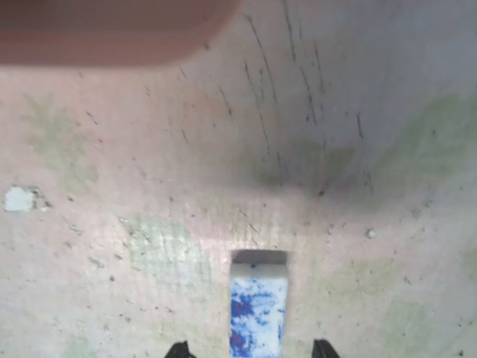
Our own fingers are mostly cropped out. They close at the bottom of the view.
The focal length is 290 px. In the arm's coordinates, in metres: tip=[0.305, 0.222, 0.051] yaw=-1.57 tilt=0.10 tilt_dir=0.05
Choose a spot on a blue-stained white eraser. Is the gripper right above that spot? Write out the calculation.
Blue-stained white eraser: pixel (258, 280)
Where the gripper would land: (244, 287)
Gap right in the image ≈ 0.006 m
Gap up in the image ≈ 0.003 m
Image right, in the arm's axes = (cos(yaw), sin(yaw)) = (cos(-1.57), sin(-1.57)) = (0.001, -1.000)
Image up, in the arm's axes = (-sin(yaw), cos(yaw)) = (1.000, 0.001)
Move = gap right × image right + gap up × image up = 0.006 × (0.001, -1.000) + 0.003 × (1.000, 0.001) = (0.003, -0.006) m
Goal = tip + move = (0.305, 0.222) + (0.003, -0.006) = (0.308, 0.216) m
Distance to move = √(0.003² + (-0.006)²) = 0.007 m
Lined up (within 0.02 m)? 0.007 < 0.02, so yes
